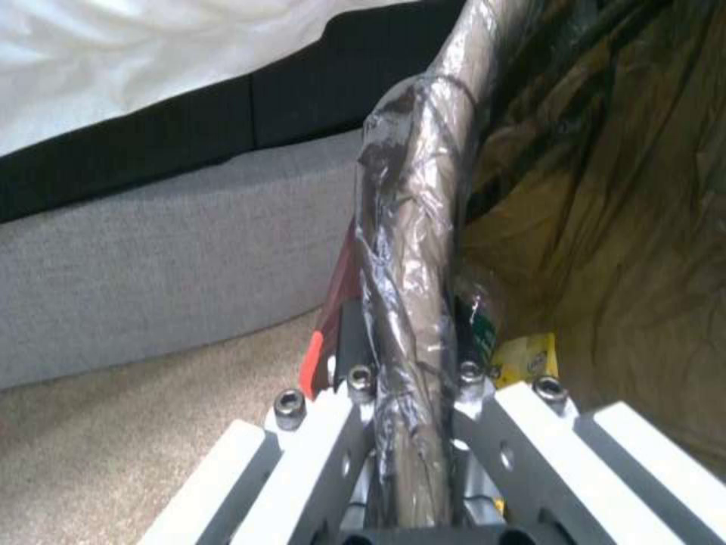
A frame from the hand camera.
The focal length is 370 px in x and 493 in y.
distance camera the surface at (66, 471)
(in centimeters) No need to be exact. roughly 34 centimeters
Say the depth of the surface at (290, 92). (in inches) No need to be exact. roughly 14 inches
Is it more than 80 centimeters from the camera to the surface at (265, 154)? nope
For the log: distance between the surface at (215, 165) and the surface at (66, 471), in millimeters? roughly 253 millimeters
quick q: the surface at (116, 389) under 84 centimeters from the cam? yep
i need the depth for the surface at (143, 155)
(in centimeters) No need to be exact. roughly 32 centimeters
